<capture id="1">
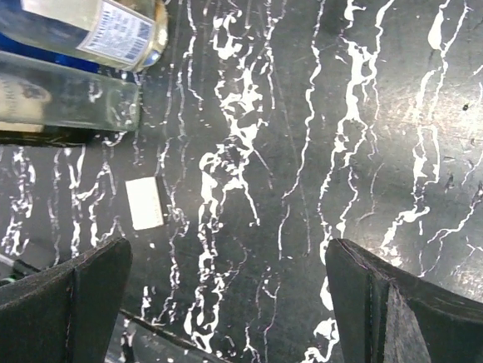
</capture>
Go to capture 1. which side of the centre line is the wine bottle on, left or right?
left
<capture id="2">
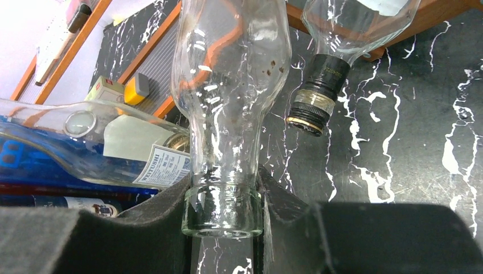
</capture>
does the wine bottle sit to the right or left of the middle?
left
